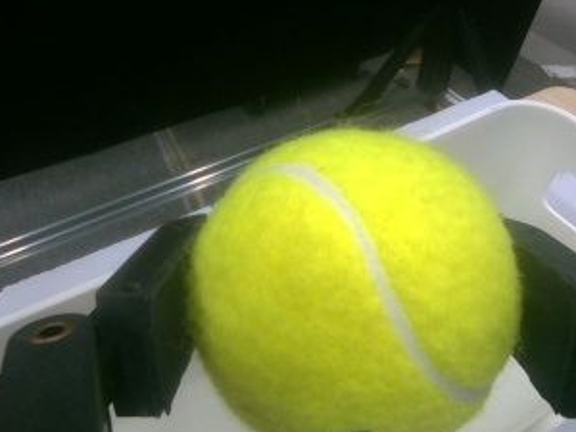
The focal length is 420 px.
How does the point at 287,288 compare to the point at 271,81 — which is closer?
the point at 287,288

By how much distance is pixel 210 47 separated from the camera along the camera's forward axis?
1048 millimetres

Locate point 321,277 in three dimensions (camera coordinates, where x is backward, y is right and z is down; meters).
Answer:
(-0.064, 0.005, 0.009)

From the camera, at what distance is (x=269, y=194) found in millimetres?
71

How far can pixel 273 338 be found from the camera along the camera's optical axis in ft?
0.221

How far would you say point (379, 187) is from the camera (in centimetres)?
6.8

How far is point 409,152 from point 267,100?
4.110ft

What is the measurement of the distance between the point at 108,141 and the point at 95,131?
44mm

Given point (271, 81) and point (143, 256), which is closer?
point (143, 256)

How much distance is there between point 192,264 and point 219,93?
3.778 feet

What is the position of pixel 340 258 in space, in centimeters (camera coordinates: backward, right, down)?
(-6.4, 0.8, 0.6)

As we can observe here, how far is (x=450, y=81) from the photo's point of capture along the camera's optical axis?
141.3 centimetres

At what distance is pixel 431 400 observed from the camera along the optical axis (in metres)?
0.068

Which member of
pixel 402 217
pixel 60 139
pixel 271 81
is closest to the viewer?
pixel 402 217

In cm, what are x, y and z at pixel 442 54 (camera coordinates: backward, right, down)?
(-128.8, 48.9, -51.0)

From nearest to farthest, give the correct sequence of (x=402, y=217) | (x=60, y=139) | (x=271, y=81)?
1. (x=402, y=217)
2. (x=60, y=139)
3. (x=271, y=81)

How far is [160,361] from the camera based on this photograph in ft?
0.231

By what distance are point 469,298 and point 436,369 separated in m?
0.013

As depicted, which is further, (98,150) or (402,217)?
(98,150)

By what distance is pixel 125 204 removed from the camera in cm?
111.5

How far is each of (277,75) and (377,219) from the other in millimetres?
1211

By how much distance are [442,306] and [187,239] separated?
0.051m

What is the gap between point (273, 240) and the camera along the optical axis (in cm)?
6.7
